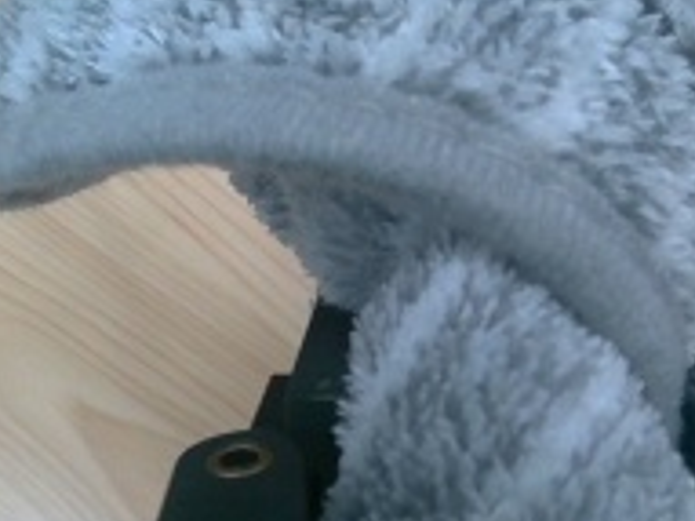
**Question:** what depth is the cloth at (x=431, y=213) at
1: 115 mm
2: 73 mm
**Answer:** 2: 73 mm

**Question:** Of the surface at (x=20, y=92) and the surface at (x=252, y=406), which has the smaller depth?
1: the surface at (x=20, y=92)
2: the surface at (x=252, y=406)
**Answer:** 1: the surface at (x=20, y=92)

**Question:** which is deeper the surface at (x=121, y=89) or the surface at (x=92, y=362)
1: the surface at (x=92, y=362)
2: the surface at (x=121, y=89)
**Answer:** 1: the surface at (x=92, y=362)

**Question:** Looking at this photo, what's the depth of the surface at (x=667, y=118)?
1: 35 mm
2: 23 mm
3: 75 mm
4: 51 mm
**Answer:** 3: 75 mm

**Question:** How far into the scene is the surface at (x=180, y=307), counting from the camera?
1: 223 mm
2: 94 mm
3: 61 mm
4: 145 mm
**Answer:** 1: 223 mm

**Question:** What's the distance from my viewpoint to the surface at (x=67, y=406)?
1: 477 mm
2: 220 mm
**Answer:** 2: 220 mm

